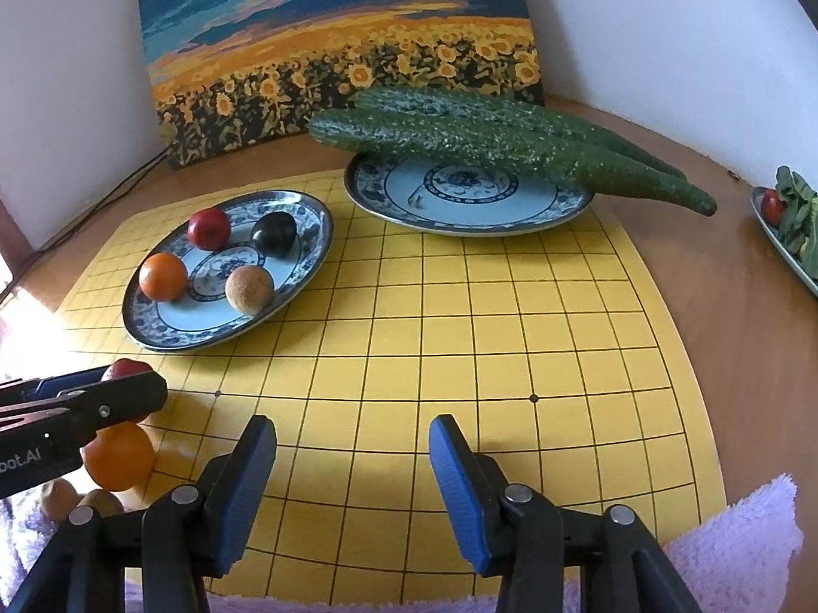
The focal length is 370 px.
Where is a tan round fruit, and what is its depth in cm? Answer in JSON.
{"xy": [249, 290], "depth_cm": 17.3}
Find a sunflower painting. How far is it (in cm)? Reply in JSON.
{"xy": [265, 28], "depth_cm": 32.3}
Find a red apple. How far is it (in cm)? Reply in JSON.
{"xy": [208, 227], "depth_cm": 22.5}
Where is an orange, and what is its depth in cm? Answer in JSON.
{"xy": [119, 456], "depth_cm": 12.3}
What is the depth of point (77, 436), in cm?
8.9
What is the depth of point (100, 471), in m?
0.12
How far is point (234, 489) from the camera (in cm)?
7.7
